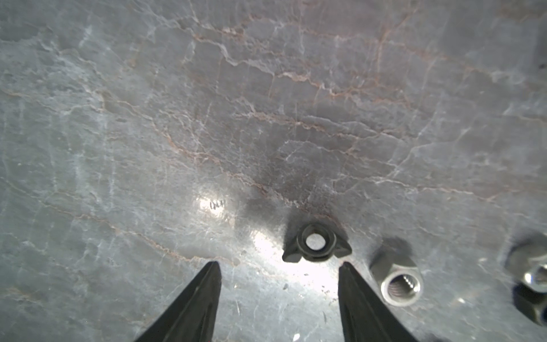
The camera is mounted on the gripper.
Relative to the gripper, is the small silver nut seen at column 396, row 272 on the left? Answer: No.
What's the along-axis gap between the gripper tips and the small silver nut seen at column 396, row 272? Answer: About 0.6 centimeters.
